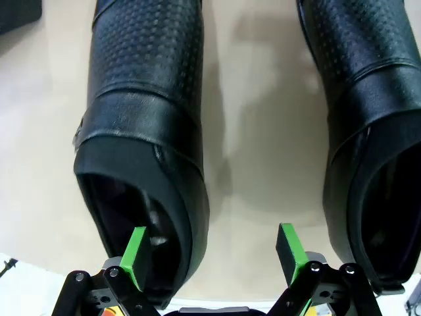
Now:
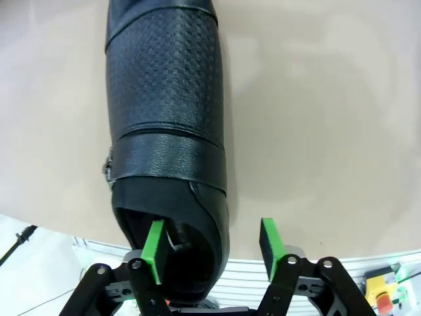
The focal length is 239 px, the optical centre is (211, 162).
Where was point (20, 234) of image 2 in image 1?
[7, 262]
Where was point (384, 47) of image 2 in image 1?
hidden
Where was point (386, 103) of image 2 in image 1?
hidden
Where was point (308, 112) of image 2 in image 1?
hidden
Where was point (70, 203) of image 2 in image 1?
[18, 240]
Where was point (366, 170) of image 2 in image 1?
hidden
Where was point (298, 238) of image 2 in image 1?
hidden
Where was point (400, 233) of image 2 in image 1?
[257, 282]
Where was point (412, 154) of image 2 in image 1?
[224, 213]
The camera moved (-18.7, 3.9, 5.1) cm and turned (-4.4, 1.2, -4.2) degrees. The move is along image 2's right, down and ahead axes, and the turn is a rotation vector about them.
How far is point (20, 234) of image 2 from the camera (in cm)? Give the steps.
In image 1: (7, 262)
Lens distortion: too large to triangulate
Estimated depth ≈ 54.2 cm
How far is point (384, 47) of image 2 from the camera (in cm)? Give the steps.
In image 1: hidden, so can't triangulate
Estimated depth ≈ 13.6 cm
